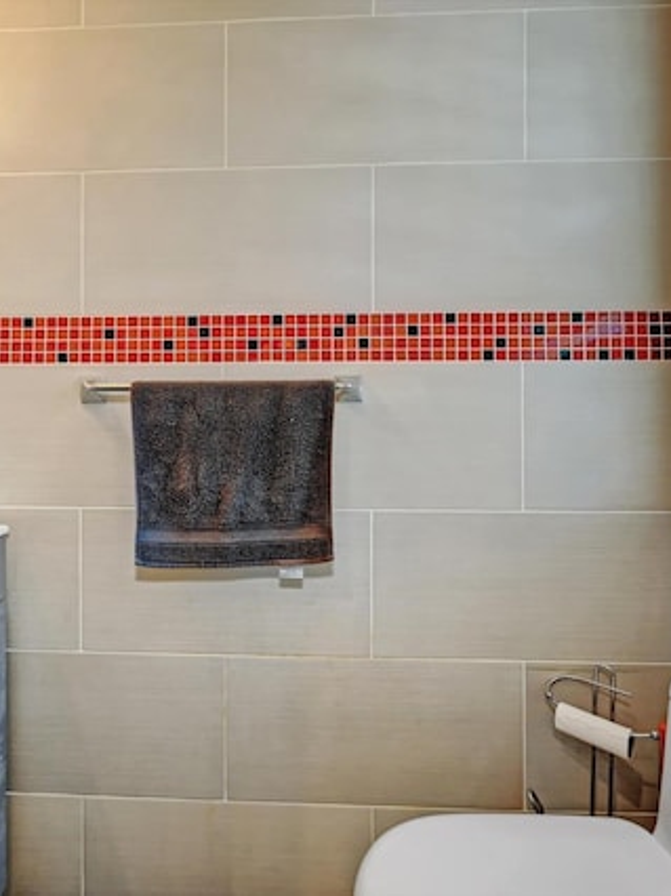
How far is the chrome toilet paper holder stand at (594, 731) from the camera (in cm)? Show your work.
Endpoints: (590, 667), (650, 812)
Actual size ≈ 32.0 cm
Size in pixels = √((650 − 590)² + (812 − 667)²) = 157 px
Focal length ≈ 590 px
Depth = focal length × actual size / size in pixels = 590 × 32.0 / 157 = 120.3 cm
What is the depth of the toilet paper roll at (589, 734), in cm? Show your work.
Endpoints: (553, 713), (632, 747)
Actual size ≈ 16.1 cm
Size in pixels = √((632 − 553)² + (747 − 713)²) = 86 px
Depth = focal length × actual size / size in pixels = 590 × 16.1 / 86 = 110.5 cm
